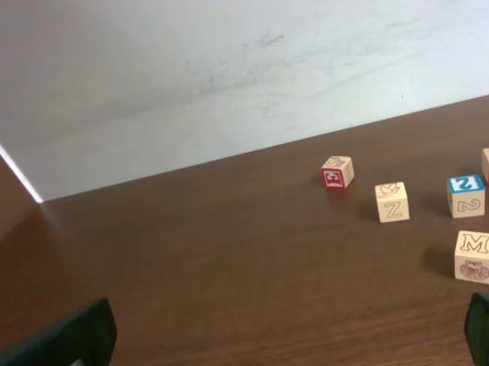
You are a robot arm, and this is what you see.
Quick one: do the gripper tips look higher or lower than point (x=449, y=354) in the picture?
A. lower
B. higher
B
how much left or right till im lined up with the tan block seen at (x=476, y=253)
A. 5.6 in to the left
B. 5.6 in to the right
B
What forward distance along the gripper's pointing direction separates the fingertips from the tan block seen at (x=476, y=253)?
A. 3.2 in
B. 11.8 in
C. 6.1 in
C
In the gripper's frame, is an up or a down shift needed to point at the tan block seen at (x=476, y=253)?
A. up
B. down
B
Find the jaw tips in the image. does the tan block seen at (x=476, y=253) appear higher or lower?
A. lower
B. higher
B
